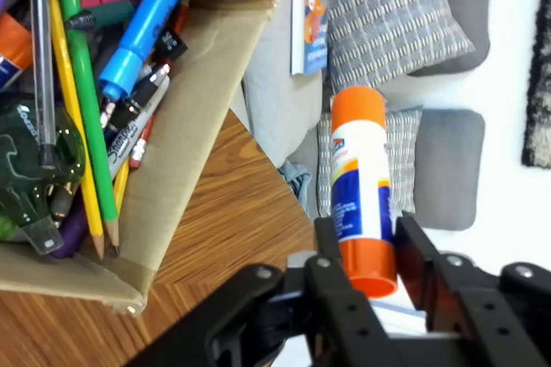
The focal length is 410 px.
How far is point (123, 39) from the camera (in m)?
0.23
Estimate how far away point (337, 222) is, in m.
0.17
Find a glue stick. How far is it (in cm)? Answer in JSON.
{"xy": [360, 165], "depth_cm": 17.6}
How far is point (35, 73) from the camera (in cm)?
19.3
